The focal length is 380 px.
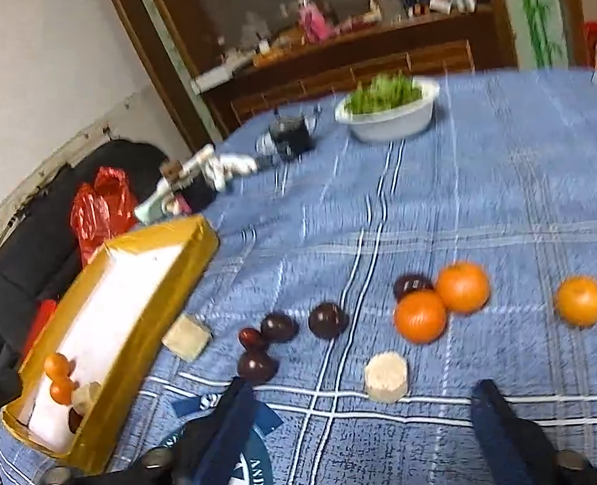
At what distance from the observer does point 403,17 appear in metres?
1.053

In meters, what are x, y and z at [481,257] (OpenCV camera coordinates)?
(0.139, 0.009, 0.261)

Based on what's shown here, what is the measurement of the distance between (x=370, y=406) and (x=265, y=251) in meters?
0.215

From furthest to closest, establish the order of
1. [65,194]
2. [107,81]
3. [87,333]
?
[107,81], [65,194], [87,333]

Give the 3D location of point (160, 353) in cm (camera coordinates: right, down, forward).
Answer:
(-13.9, 10.4, 34.0)

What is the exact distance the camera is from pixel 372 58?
3.725ft

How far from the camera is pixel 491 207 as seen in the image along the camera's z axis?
29.9 cm

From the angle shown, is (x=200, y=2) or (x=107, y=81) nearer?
(x=200, y=2)

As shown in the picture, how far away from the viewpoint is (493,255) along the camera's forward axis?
0.258m

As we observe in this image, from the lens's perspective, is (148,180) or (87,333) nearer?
(87,333)

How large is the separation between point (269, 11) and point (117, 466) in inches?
63.31

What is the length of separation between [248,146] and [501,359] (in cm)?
62.6

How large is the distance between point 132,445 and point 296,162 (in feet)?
1.397

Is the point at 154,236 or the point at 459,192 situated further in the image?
the point at 154,236

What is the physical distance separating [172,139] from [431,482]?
2072 mm

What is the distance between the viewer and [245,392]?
103 millimetres

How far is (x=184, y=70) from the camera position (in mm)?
1648

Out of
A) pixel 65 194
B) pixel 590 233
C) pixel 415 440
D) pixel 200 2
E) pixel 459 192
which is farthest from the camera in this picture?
pixel 200 2

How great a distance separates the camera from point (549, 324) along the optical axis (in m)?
0.191

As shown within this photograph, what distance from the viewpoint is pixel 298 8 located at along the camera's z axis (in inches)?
46.74

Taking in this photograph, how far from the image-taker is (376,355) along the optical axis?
21.8 cm

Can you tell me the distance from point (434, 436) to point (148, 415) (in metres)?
0.230

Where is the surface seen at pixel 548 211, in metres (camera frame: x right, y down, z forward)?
(0.209, -0.032, 0.265)
